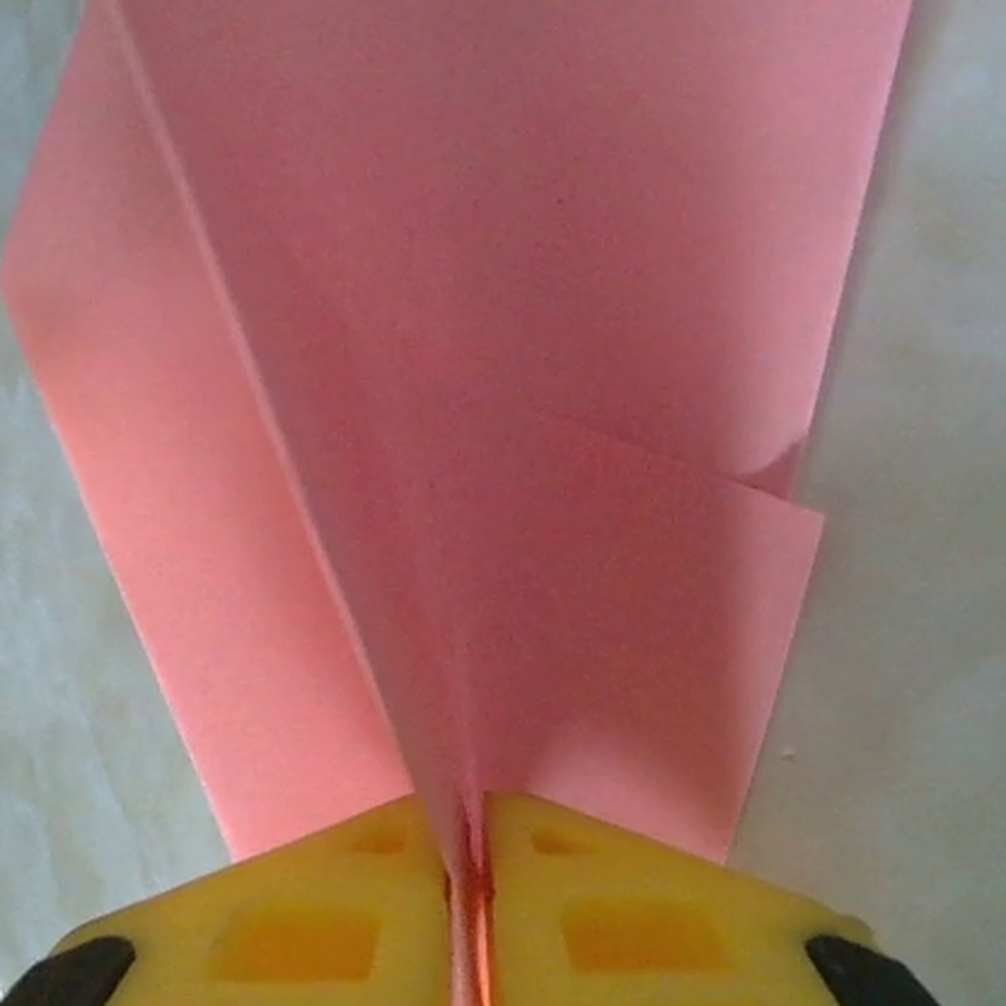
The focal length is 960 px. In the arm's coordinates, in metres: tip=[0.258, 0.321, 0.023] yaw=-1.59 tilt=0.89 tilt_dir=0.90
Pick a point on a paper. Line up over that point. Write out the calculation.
Paper: pixel (506, 160)
Where the gripper would land: (553, 810)
Error right in the image: about -0.003 m
Error up in the image: about 0.071 m
Image right, in the arm's axes = (cos(yaw), sin(yaw)) = (cos(-1.59), sin(-1.59)) = (-0.019, -1.000)
Image up, in the arm's axes = (-sin(yaw), cos(yaw)) = (1.000, -0.019)
Move = error right * image right + error up * image up = -0.003 * (-0.019, -1.000) + 0.071 * (1.000, -0.019) = (0.071, 0.002) m
Target = tip + move = (0.258, 0.321) + (0.071, 0.002) = (0.329, 0.323) m
Distance to move = sqrt(0.071^2 + 0.002^2) = 0.071 m
Lined up to begin with (within 0.02 m)? 0.071 >= 0.02, so no
